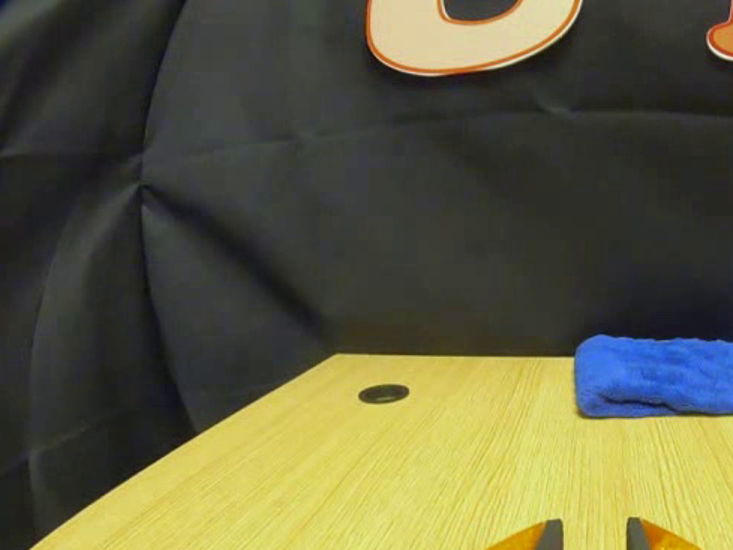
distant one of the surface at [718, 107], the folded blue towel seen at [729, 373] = The surface at [718, 107].
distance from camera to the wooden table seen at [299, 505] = 30.7 cm.
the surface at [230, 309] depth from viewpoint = 71.4 cm.
